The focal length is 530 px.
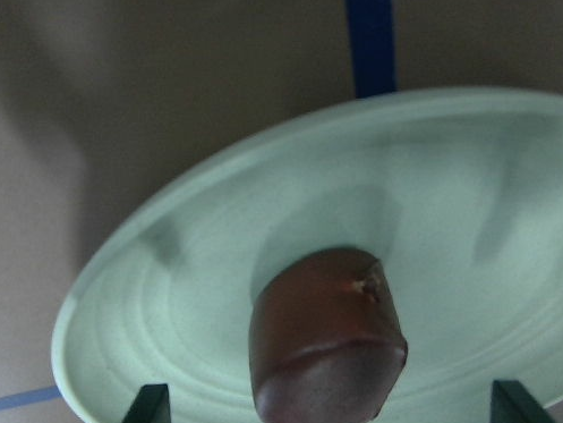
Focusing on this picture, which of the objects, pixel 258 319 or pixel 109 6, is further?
pixel 258 319

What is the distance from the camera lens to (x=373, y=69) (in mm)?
142

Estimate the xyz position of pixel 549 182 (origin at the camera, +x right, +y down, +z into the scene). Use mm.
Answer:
(87, -10, 169)

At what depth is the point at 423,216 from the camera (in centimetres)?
17.5

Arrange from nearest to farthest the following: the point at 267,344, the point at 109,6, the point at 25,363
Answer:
the point at 109,6
the point at 267,344
the point at 25,363

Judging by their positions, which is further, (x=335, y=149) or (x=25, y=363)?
(x=25, y=363)

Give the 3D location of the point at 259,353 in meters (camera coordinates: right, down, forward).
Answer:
(-0.007, 0.048, 0.179)

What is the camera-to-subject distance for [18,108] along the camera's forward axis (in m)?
0.140

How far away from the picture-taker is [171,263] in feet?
0.568

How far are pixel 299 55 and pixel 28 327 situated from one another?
15.6cm

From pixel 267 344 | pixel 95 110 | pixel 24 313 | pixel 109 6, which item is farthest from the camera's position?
pixel 24 313

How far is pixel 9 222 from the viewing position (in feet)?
0.560

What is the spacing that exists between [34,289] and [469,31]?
170mm

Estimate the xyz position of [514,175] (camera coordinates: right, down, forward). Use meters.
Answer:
(0.073, -0.011, 0.165)

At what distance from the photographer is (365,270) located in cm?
18.2

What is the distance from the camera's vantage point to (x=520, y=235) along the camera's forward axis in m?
0.189

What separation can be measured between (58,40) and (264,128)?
0.058m

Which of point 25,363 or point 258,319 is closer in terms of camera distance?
point 258,319

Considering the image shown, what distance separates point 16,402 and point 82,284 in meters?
0.133

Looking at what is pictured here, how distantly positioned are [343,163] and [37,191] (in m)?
0.093

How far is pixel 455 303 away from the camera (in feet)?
0.714

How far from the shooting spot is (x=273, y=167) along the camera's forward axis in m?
0.151

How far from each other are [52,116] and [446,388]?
21.4 centimetres
